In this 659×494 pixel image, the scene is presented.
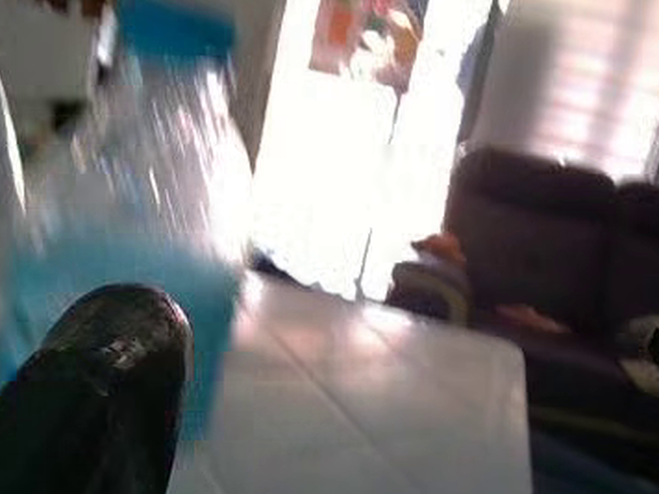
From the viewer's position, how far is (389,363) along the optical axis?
56.5cm

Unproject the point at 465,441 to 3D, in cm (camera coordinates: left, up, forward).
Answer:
(-8.5, -12.2, 46.1)

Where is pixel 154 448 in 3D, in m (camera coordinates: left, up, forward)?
(0.019, -0.022, 0.081)

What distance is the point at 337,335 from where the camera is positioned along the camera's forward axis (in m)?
0.604

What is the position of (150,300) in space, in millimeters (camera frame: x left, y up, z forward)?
(23, -7, 97)

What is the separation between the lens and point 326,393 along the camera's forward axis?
48.7 cm

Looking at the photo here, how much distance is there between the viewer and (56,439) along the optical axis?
66mm

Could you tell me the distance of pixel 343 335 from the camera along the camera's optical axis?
1.991ft

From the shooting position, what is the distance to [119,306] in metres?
0.092

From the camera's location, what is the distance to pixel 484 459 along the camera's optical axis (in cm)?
44.1

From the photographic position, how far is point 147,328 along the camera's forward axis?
0.088 metres

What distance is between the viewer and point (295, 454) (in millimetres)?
401
